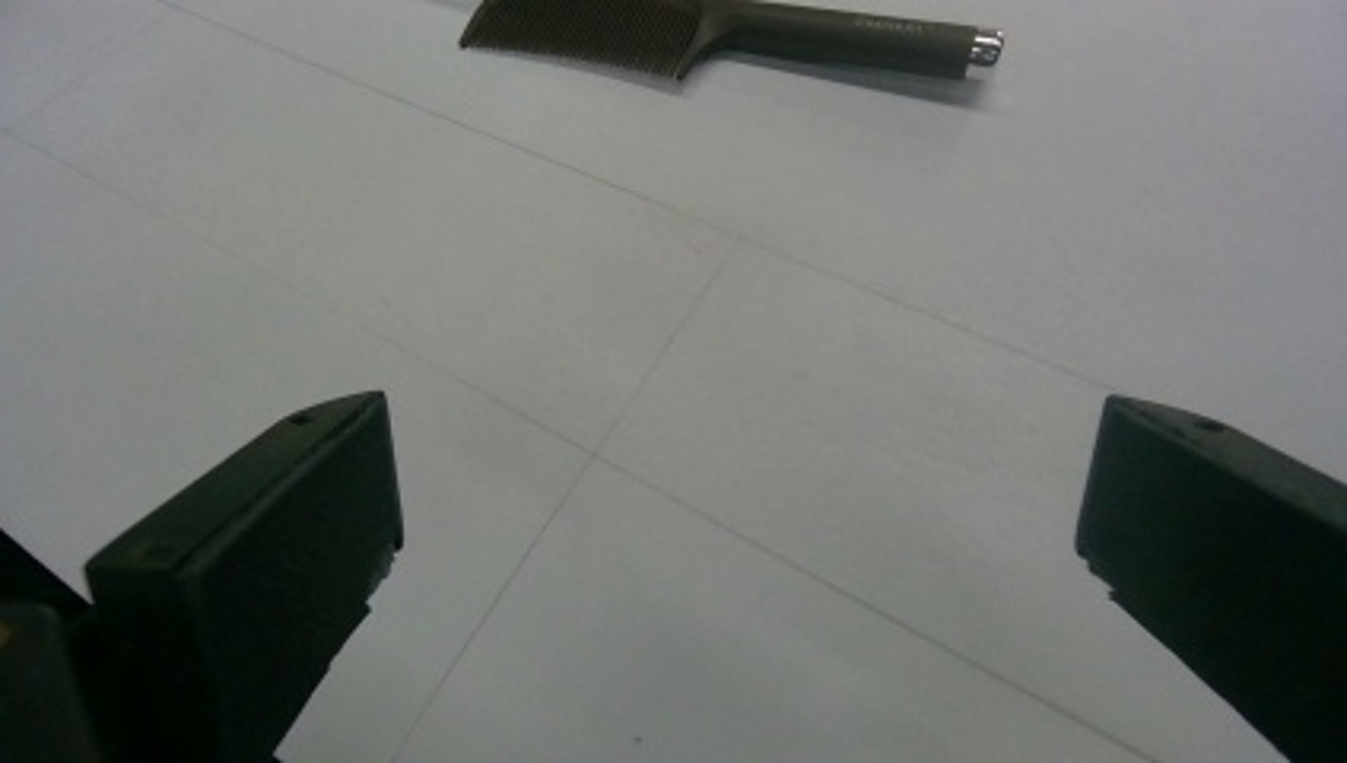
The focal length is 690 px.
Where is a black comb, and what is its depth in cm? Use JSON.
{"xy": [646, 36], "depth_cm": 28.5}
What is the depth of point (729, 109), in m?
0.270
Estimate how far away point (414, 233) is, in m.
0.252
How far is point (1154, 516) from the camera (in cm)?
8.1
